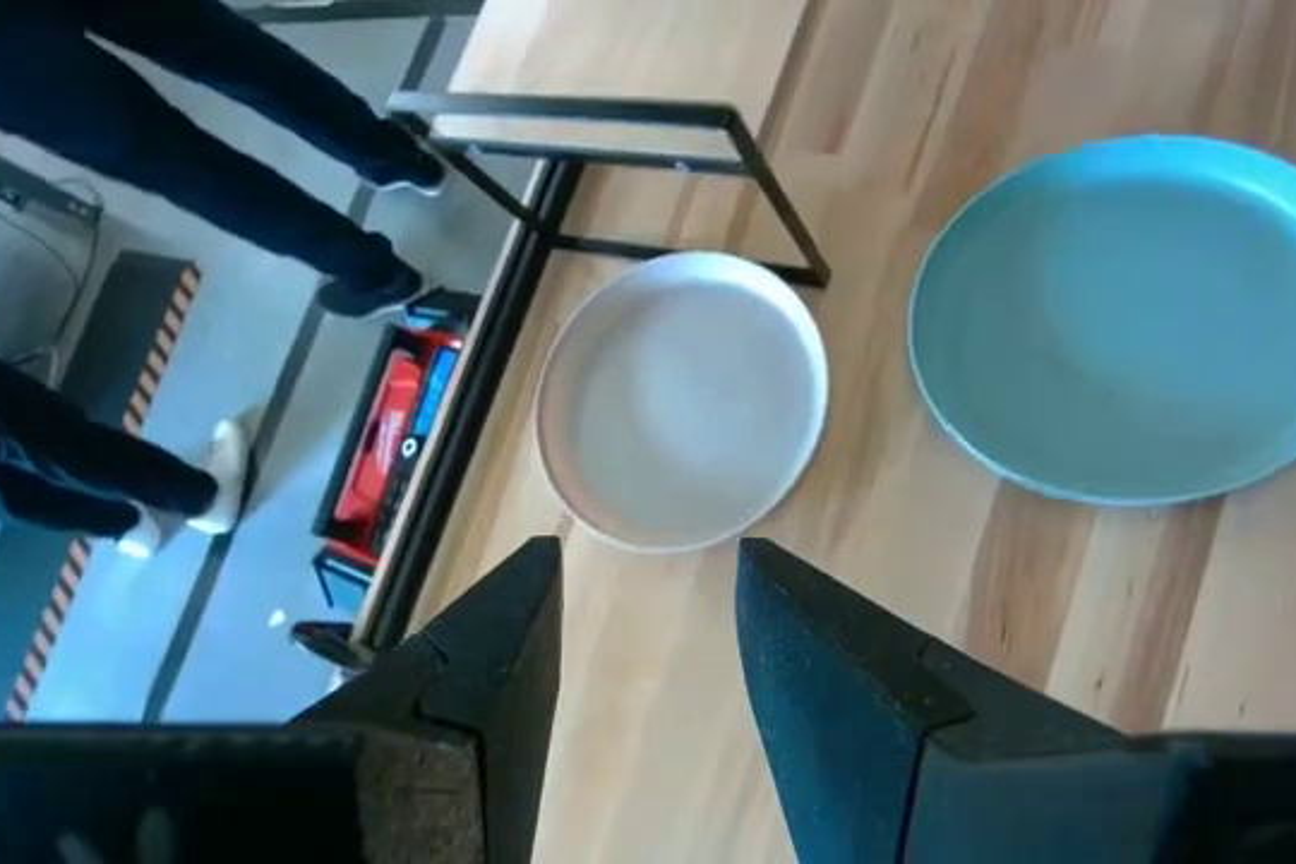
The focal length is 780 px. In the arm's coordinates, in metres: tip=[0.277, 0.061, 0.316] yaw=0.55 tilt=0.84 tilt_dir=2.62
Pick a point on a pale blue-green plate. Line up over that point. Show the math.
Pale blue-green plate: pixel (1129, 351)
Spot straight below the gripper: (926, 688)
Offset right in the picture ≈ 0.116 m
Offset up in the picture ≈ 0.153 m
Picture right, in the arm's axes = (cos(yaw), sin(yaw)) = (cos(0.55), sin(0.55)) = (0.853, 0.523)
Picture up, in the arm's axes = (-sin(yaw), cos(yaw)) = (-0.523, 0.853)
Move = offset right · picture right + offset up · picture up = 0.116 · (0.853, 0.523) + 0.153 · (-0.523, 0.853) = (0.019, 0.191) m
Target = tip + move = (0.277, 0.061) + (0.019, 0.191) = (0.296, 0.252) m
Length of the move = √(0.019² + 0.191²) = 0.192 m
Lined up to begin with (within 0.02 m)? 0.192 ≥ 0.02, so no
